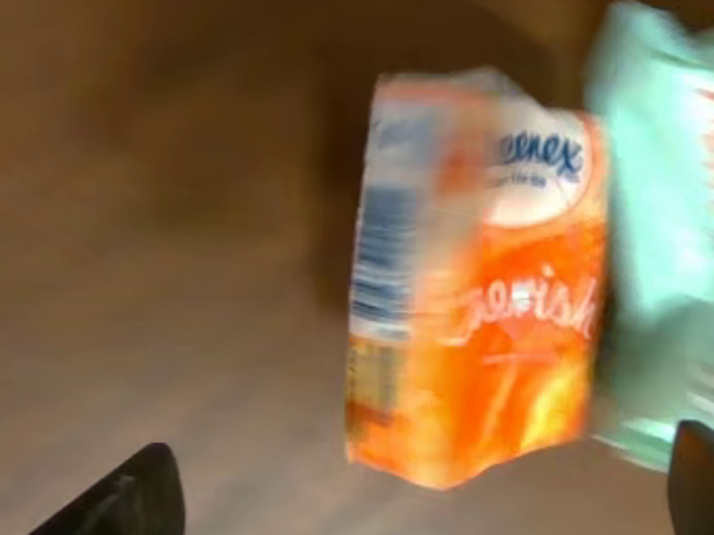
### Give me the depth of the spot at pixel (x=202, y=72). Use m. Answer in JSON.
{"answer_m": 0.154}

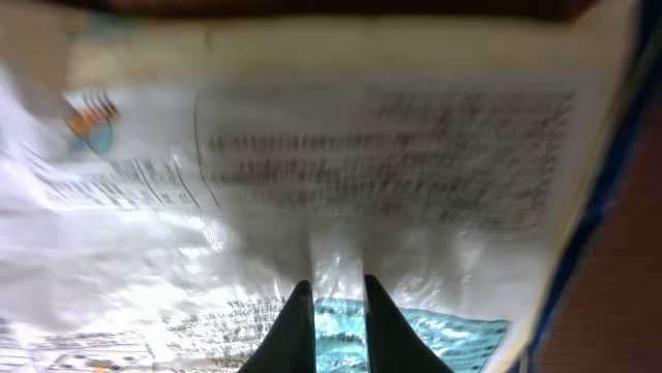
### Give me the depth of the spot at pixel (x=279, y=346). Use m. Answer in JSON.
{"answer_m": 0.061}

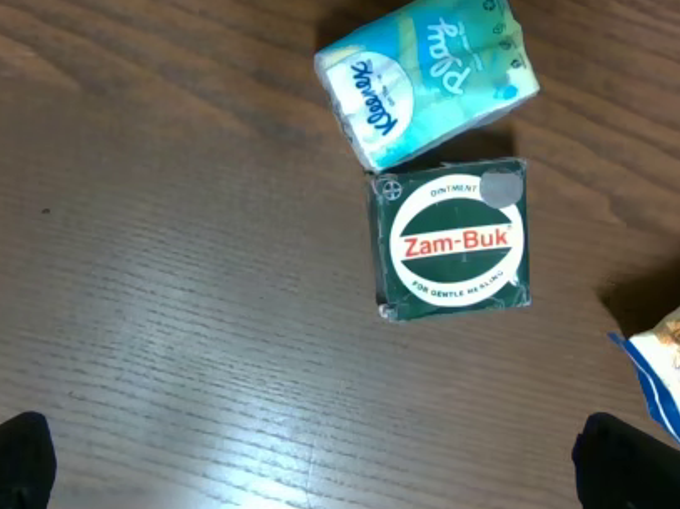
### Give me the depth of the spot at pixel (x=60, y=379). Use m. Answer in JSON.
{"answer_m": 0.248}

